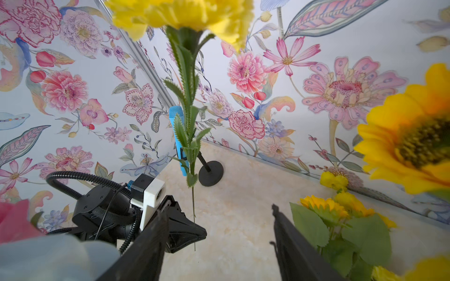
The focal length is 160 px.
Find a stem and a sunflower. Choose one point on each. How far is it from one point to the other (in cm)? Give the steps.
Stem: pixel (302, 95), depth: about 36.0 cm
Sunflower: pixel (330, 211), depth: about 33.3 cm
Difference across the image: about 24.1 cm
Depth difference = 36.0 - 33.3 = 2.7 cm
Distance = sqrt(difference across the image^2 + depth difference^2) = sqrt(24.1^2 + 2.7^2) = 24.3 cm
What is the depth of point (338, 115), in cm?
33.8
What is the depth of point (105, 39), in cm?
61.7
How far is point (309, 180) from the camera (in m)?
0.499
